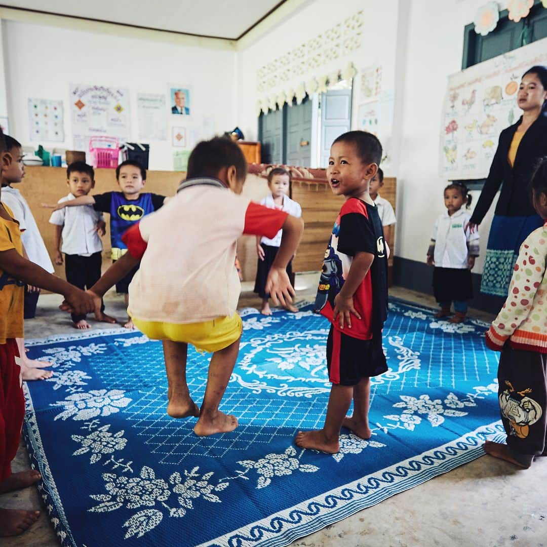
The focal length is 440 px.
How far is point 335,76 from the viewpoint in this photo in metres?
5.47

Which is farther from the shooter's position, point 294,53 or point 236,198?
point 294,53

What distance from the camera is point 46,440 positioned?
161 centimetres

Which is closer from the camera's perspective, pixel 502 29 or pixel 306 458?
pixel 306 458

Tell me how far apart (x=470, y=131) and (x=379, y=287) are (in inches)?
120

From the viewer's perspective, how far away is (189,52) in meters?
7.61

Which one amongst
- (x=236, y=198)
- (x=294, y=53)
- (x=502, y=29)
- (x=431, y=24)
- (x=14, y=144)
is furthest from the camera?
(x=294, y=53)

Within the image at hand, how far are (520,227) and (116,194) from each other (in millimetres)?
2598

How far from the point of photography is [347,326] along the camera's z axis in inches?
56.4

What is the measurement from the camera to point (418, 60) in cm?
439

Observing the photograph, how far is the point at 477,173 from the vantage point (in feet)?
12.5

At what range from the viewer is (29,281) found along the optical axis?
4.06 ft

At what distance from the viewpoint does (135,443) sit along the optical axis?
5.22 feet

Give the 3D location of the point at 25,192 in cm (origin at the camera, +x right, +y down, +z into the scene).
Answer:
(-219, -72, 391)

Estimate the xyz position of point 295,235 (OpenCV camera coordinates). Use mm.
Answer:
(57, -98, 1150)

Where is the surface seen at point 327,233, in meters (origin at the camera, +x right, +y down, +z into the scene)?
(0.53, -0.39, 4.30)

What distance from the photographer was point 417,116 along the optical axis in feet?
14.6

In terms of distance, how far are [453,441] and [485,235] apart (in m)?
2.52

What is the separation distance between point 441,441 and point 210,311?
1065mm

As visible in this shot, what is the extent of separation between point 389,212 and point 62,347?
9.28 ft

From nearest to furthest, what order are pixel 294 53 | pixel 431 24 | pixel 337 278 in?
pixel 337 278 → pixel 431 24 → pixel 294 53

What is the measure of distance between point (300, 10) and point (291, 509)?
646 cm

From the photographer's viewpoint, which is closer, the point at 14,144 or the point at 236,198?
the point at 236,198
